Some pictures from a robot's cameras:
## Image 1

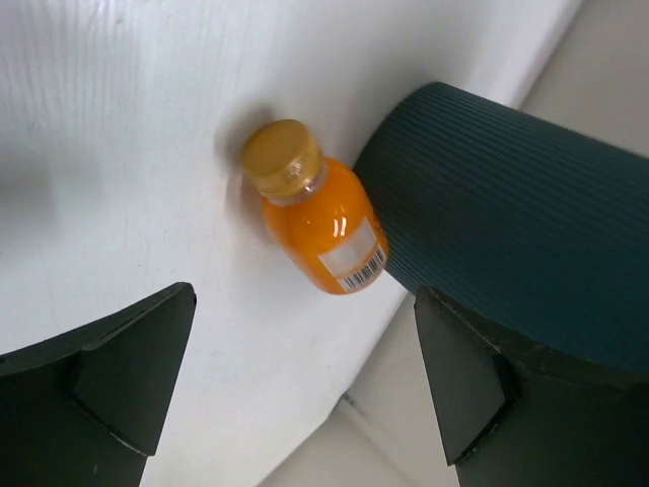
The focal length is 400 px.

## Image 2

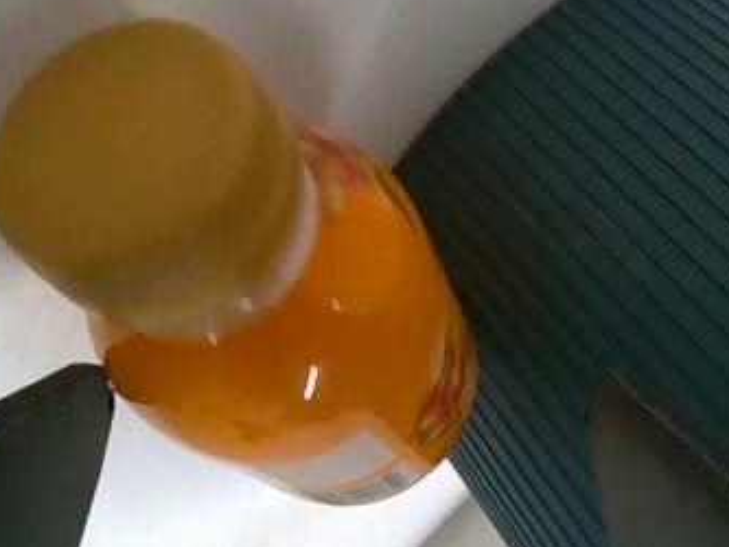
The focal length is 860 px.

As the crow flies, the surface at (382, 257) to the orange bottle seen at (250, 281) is 2.9 centimetres.
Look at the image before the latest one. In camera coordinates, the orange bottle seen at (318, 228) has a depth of 21.8 centimetres.
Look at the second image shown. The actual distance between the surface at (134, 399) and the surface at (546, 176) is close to 10.3 centimetres.
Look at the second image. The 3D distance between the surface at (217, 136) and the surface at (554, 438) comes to 11.0 centimetres.
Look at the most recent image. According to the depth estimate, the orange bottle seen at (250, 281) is 12.2 centimetres from the camera.
